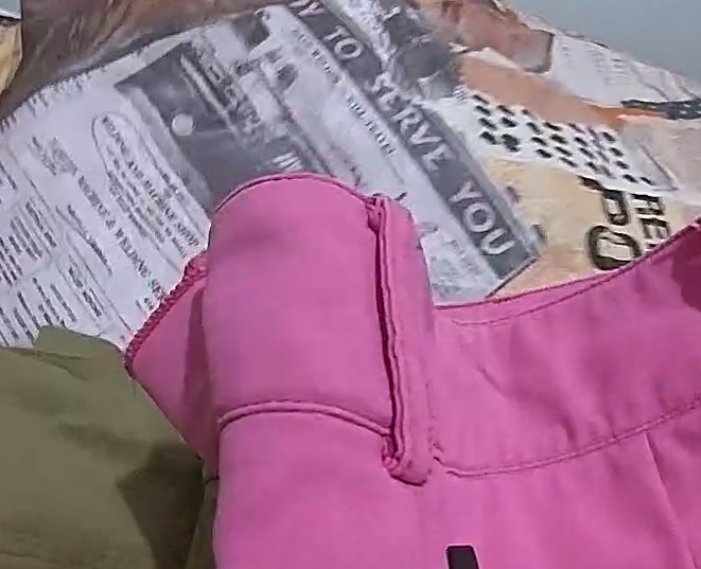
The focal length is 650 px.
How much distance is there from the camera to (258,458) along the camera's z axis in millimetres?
89

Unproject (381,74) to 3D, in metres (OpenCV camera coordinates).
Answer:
(0.016, -0.120, 0.359)

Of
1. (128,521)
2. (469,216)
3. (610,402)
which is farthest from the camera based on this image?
(469,216)

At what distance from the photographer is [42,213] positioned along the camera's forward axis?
0.28 meters

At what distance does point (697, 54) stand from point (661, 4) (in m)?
0.19

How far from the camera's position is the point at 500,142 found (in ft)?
1.18

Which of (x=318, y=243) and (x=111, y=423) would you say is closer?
(x=318, y=243)

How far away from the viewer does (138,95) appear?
0.34 metres

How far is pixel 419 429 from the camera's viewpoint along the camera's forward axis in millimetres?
101

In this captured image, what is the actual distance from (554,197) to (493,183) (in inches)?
1.49

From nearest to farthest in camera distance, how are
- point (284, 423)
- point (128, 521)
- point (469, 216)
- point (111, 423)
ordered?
point (284, 423)
point (128, 521)
point (111, 423)
point (469, 216)

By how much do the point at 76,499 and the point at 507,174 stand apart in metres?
0.27

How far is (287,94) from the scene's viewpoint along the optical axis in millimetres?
348

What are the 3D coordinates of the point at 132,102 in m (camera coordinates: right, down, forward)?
(-0.117, -0.102, 0.332)

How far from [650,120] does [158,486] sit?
1.412 feet

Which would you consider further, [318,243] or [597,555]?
[597,555]

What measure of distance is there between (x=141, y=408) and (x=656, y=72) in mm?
494

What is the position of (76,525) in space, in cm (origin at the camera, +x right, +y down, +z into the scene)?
(-8.6, 7.1, 17.8)

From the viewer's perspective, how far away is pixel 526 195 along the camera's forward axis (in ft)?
1.15

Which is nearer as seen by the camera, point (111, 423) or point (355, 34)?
point (111, 423)

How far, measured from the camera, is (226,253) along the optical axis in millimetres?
114

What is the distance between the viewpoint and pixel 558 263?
34.4 cm

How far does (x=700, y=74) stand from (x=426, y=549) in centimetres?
166.0
